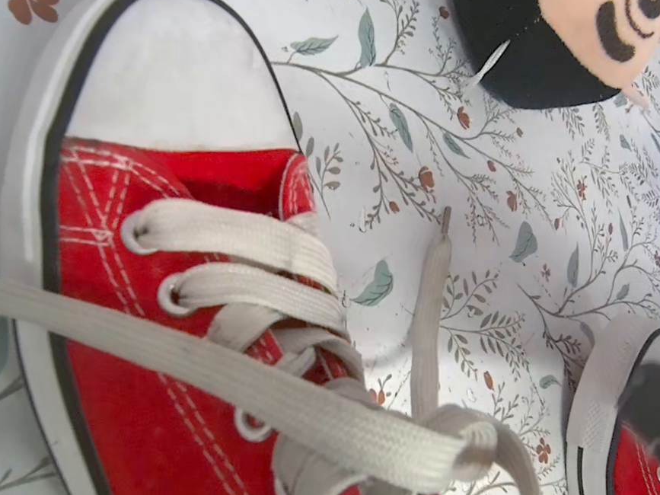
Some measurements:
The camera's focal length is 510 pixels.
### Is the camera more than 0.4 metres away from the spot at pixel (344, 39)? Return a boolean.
false

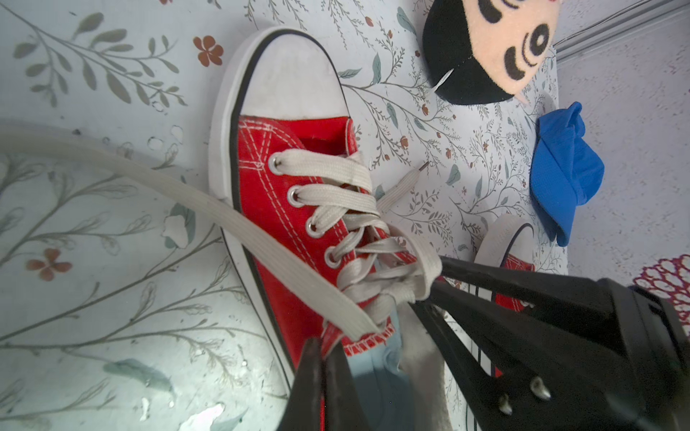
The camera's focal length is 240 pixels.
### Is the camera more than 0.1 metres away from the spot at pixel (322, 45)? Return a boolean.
true

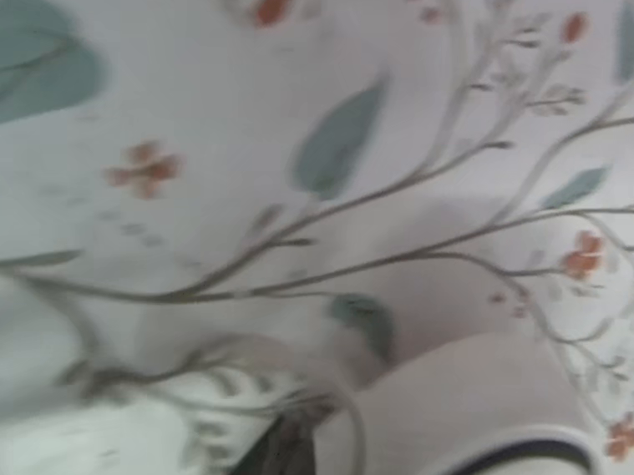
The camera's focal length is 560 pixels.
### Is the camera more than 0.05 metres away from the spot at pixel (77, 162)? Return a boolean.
true

